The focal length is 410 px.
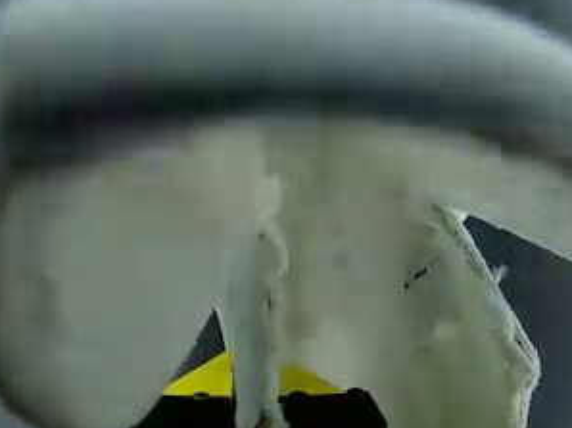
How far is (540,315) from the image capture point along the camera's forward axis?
17.5 cm

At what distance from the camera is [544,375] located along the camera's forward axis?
0.559 ft

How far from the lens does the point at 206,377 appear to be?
0.273 feet

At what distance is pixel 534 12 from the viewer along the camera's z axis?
0.20m

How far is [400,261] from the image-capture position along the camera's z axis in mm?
111

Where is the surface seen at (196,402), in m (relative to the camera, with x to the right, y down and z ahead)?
(-0.016, 0.035, 0.069)

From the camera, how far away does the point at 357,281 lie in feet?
0.37

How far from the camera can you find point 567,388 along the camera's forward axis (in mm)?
169

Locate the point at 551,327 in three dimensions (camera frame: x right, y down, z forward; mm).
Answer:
(140, 60, 174)

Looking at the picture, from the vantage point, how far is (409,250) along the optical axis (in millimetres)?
110

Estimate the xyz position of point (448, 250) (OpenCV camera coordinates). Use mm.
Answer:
(46, 10, 108)

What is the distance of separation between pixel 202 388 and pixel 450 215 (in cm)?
7.8

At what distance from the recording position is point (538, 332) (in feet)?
0.57
